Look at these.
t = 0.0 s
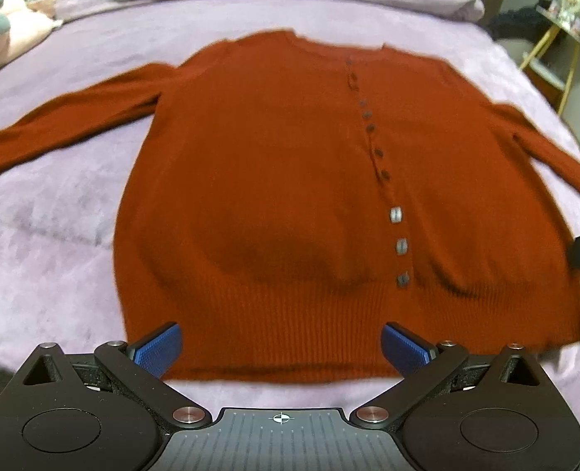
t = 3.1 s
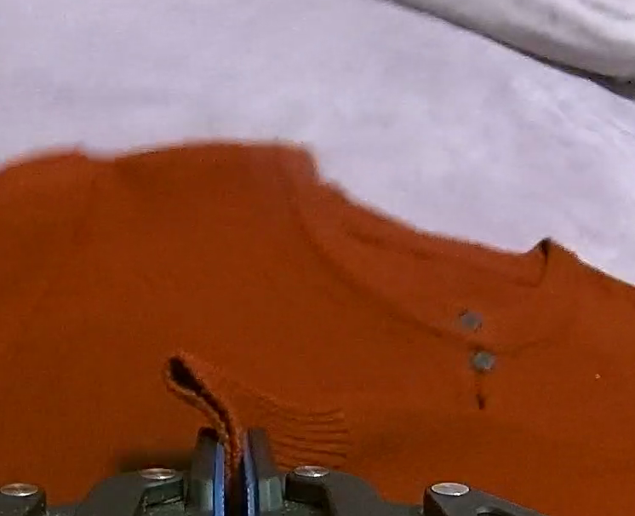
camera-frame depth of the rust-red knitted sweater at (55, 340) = 20 centimetres
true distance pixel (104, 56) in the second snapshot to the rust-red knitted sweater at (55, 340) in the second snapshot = 22 centimetres
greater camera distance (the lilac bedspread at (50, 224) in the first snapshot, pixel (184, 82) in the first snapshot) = Pixel (184, 82) in the first snapshot
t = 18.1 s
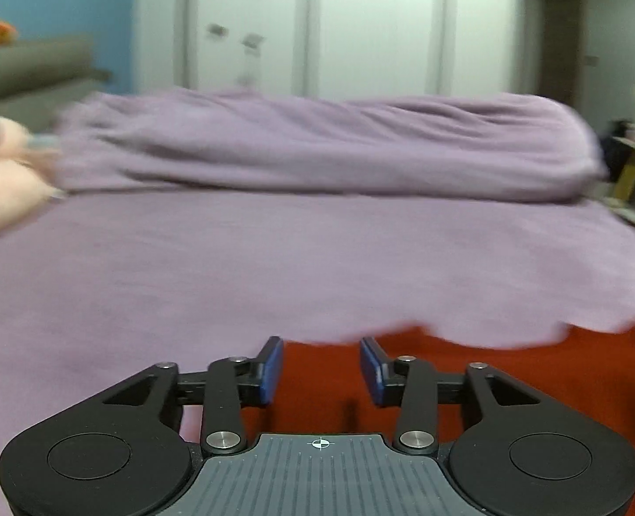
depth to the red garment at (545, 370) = 23 centimetres
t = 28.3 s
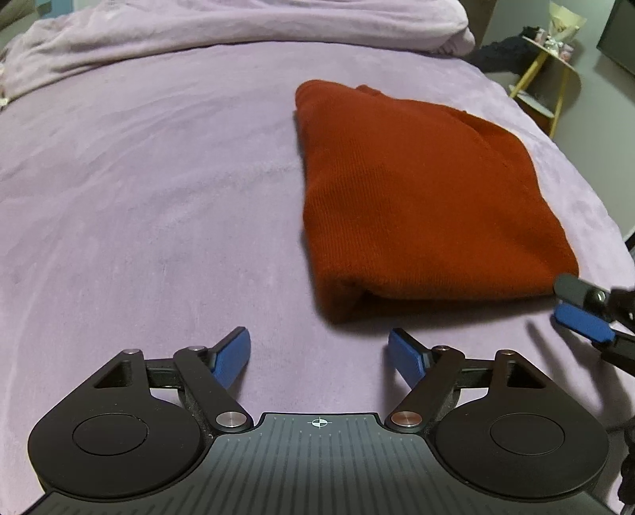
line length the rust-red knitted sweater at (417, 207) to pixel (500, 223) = 7 centimetres
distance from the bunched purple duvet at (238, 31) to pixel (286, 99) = 34 centimetres
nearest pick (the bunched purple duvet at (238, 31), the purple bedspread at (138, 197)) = The purple bedspread
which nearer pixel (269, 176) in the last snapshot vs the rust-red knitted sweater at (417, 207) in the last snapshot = The rust-red knitted sweater at (417, 207) in the last snapshot
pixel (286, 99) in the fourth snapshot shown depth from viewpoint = 33 centimetres
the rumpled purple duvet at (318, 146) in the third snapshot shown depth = 58 centimetres
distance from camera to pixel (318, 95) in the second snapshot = 42 centimetres
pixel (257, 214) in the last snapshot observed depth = 21 centimetres
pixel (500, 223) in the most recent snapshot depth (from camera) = 18 centimetres
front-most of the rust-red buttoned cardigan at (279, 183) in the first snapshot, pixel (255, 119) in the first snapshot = The rust-red buttoned cardigan at (279, 183) in the first snapshot
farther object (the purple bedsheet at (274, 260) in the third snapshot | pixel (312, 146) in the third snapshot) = Pixel (312, 146) in the third snapshot
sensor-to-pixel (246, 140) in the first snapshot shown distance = 30 centimetres
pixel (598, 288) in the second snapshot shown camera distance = 37 centimetres
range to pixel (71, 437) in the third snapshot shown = 5 centimetres
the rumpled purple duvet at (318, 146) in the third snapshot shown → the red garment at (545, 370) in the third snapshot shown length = 51 centimetres
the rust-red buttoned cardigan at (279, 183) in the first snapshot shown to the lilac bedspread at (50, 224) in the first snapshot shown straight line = 24 centimetres
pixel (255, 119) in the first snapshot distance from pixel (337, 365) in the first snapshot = 25 centimetres
